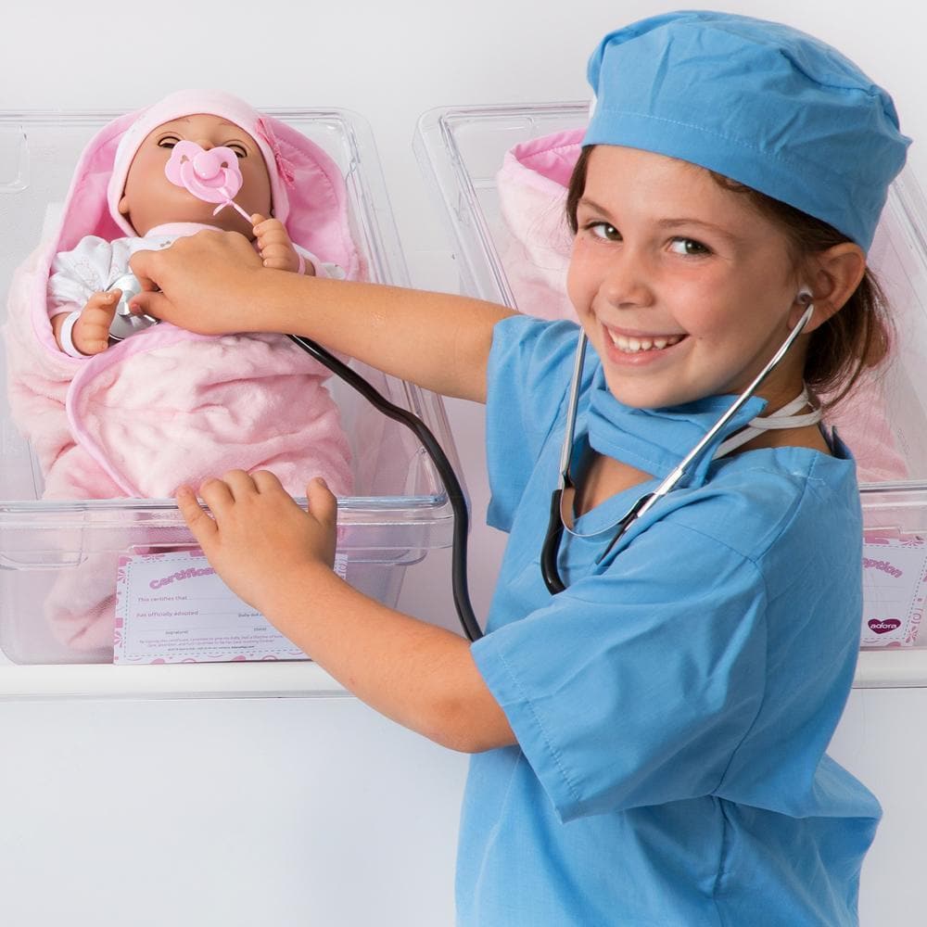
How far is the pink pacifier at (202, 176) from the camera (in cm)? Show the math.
Edge pixels: (165, 175), (242, 175)
Real size ≈ 5.1 cm
Size in pixels = 242 - 165 = 77 px
Focal length ≈ 2170 px
Distance = focal length · real size / size in pixels = 2170 · 5.1 / 77 = 143.7 cm
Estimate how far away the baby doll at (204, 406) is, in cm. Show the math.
Edge pixels: (113, 121), (110, 649)
Real size ≈ 33.0 cm
Size in pixels = √((113 - 110)² + (649 - 121)²) = 528 px
Distance = focal length · real size / size in pixels = 2170 · 33.0 / 528 = 135.6 cm
